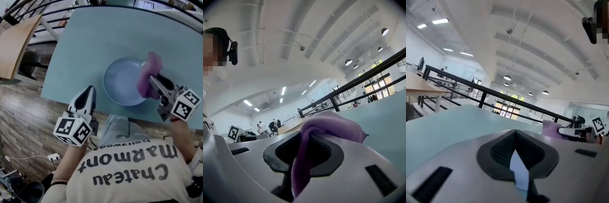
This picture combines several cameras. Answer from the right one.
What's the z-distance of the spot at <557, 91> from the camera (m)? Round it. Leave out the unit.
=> 4.78
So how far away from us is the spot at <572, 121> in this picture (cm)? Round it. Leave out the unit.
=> 112
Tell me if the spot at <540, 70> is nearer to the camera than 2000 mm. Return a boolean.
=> false
